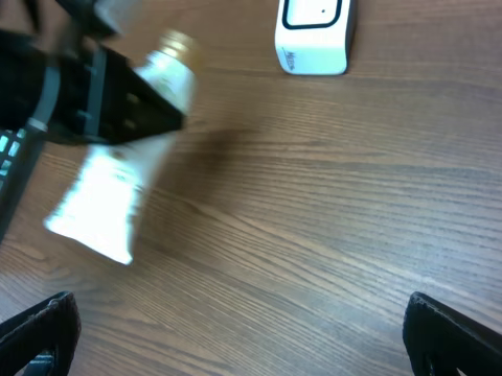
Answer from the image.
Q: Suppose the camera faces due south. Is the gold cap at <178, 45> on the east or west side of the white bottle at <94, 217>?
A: West.
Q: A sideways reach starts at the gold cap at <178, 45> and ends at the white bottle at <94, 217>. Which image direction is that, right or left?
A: Left.
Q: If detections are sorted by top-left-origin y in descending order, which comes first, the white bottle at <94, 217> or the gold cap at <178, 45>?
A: The white bottle.
